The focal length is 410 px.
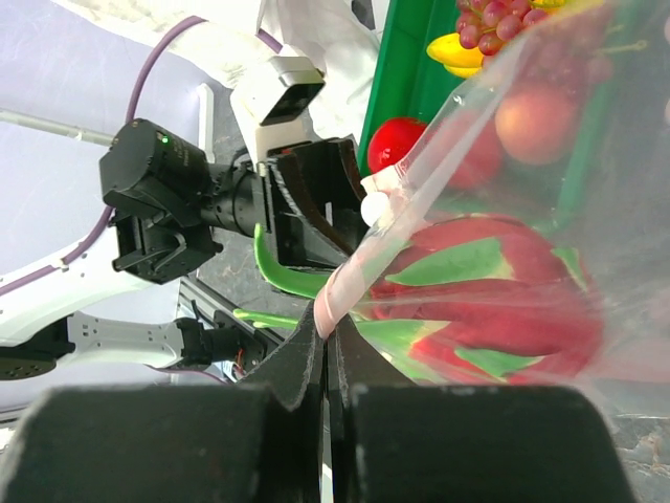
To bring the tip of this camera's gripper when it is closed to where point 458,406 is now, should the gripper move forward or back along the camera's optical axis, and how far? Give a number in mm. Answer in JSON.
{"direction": "back", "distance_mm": 116}

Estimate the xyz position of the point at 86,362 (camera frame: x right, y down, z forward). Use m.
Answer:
(-0.327, 0.145, 0.537)

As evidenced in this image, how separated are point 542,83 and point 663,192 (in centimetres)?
12.2

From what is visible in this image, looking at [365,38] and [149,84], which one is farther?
[149,84]

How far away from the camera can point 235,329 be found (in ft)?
2.573

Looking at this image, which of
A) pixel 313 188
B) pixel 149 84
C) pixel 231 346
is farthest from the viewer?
pixel 149 84

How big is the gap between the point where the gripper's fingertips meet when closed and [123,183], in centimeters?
21.3

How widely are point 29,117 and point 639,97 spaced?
92.3 centimetres

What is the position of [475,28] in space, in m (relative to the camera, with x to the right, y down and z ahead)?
(0.116, -0.181, 0.329)

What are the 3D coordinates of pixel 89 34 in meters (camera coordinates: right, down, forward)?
(-0.473, -0.424, 0.786)

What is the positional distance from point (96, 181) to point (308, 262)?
29.68 inches

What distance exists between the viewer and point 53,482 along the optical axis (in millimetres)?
29

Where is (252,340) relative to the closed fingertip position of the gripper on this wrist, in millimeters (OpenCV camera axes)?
(-144, 138, 596)

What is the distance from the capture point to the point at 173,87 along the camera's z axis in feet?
2.974

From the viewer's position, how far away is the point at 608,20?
29.7 centimetres

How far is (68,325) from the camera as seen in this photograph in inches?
20.10

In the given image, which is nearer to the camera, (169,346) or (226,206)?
(226,206)

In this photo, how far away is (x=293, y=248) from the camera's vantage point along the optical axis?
292 millimetres

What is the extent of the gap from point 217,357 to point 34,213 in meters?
0.467

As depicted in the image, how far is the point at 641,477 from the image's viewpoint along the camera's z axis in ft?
1.064

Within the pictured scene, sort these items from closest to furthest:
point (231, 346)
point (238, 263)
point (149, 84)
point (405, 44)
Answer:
point (405, 44)
point (231, 346)
point (238, 263)
point (149, 84)

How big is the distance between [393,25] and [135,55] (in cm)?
63.5

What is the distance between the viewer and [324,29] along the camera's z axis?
457mm

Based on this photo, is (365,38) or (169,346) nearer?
(365,38)

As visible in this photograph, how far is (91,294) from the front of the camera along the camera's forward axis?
39.1 centimetres

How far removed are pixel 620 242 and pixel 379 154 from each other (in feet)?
0.777

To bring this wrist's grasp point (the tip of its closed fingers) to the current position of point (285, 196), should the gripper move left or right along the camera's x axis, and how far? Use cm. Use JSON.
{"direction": "left", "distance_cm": 2.9}
